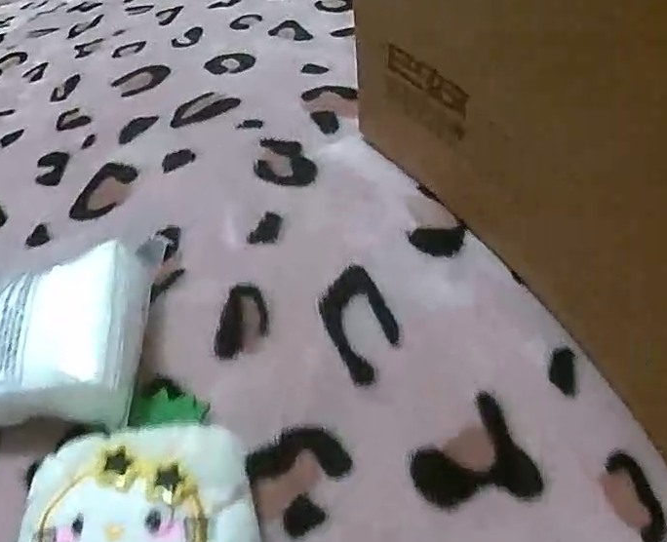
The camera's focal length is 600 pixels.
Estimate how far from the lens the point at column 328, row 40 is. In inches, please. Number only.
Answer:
13.1
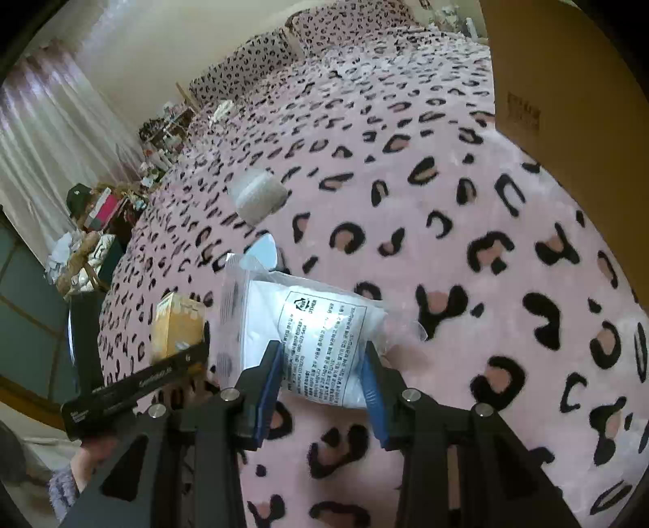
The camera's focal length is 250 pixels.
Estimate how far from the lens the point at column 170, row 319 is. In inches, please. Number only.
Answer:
8.6
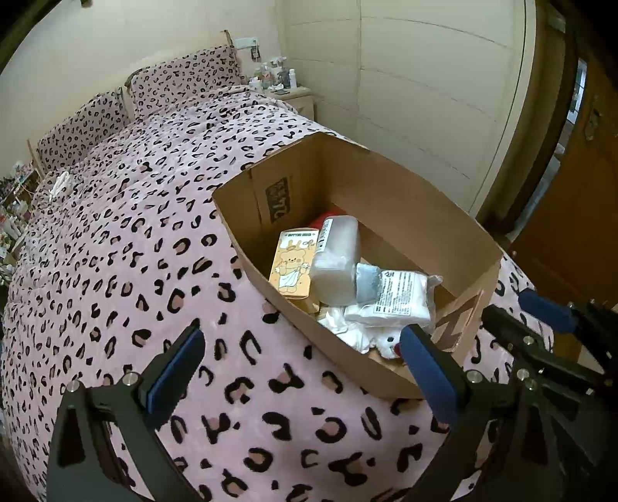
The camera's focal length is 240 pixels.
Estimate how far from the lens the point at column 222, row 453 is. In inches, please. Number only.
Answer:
7.9
